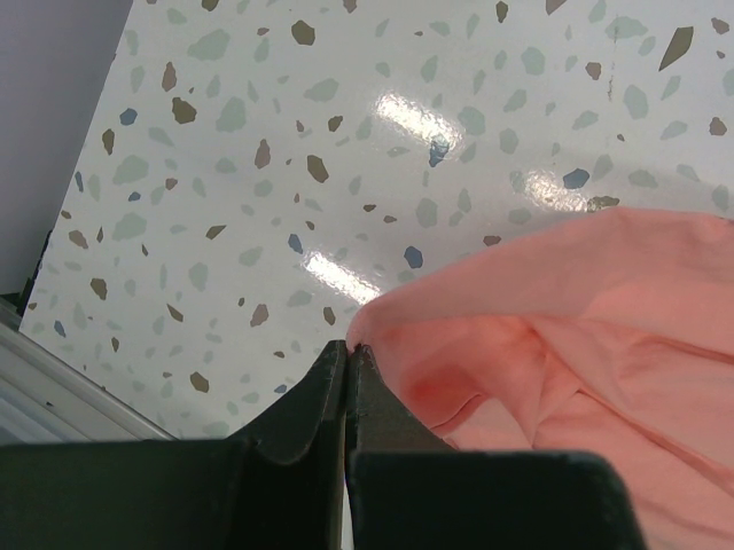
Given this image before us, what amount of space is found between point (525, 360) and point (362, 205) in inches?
5.82

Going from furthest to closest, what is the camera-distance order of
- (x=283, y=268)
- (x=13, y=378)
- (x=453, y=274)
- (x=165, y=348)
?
(x=13, y=378), (x=165, y=348), (x=283, y=268), (x=453, y=274)

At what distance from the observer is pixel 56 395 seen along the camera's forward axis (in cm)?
39.1

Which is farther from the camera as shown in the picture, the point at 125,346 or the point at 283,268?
the point at 125,346

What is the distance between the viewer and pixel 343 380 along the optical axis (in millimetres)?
111

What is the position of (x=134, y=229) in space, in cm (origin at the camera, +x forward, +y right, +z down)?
(35.4, -19.1, -3.9)

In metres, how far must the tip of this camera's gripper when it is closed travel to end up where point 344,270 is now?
0.18

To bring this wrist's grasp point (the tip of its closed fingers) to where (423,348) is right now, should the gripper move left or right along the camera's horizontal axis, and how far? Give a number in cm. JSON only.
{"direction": "right", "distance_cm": 3.5}

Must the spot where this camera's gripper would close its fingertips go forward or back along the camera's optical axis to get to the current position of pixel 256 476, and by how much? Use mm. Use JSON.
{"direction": "back", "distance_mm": 107}

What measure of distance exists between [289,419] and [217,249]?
0.925ft

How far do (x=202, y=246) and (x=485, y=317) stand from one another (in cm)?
22.0

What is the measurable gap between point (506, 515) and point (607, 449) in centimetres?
30.2

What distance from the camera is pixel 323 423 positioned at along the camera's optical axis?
0.268 feet

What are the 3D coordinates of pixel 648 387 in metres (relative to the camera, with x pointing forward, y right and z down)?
(0.268, 0.166, 0.066)

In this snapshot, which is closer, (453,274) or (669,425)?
(453,274)

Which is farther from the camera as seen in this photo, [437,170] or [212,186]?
[212,186]

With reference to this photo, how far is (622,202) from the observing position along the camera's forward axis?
277 millimetres

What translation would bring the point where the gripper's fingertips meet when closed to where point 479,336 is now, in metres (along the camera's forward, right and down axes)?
(0.109, 0.069, 0.009)

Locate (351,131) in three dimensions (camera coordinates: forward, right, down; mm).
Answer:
(307, -16, -102)

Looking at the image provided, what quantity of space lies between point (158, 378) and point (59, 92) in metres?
0.24

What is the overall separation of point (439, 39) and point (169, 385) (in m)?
0.33

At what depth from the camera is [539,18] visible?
0.896 ft

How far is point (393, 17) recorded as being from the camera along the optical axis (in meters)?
0.29

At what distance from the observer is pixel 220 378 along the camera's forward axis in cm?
35.6

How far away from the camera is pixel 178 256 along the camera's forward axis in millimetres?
349

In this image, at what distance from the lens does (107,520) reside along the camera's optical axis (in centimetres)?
3.0

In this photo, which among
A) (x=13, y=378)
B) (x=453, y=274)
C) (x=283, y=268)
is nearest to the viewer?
(x=453, y=274)
